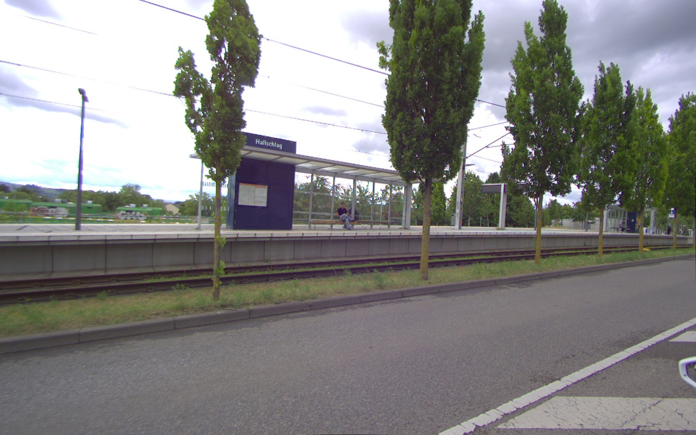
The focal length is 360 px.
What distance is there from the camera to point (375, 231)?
49.8 ft

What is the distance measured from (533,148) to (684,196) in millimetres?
17248

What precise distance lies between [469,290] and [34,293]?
8.95 meters

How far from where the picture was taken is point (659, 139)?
1815 centimetres

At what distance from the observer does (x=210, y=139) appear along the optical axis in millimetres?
6398

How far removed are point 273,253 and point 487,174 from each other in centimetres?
6434

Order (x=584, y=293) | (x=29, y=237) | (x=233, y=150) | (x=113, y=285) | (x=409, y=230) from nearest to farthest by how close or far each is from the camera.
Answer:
(x=233, y=150)
(x=584, y=293)
(x=113, y=285)
(x=29, y=237)
(x=409, y=230)

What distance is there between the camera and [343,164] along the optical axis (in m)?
15.4

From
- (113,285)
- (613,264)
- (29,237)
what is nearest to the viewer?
(113,285)

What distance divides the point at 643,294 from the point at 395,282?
520 centimetres

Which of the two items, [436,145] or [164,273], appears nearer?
[436,145]

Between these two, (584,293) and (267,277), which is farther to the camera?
(267,277)

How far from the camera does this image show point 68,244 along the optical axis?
9.95m

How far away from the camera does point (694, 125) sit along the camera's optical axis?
21.4m

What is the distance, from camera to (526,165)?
12.4 meters

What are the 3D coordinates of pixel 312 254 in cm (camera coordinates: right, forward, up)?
(-147, 1382, -128)

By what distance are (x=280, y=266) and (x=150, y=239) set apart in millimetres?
4056

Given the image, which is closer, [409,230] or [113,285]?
[113,285]

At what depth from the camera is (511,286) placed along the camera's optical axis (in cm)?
778

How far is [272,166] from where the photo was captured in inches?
581

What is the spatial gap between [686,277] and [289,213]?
13161mm

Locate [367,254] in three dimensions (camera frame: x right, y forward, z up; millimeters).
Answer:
(718, 15028, -1389)

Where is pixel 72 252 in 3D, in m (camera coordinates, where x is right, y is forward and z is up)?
(-7.79, 9.99, -0.87)
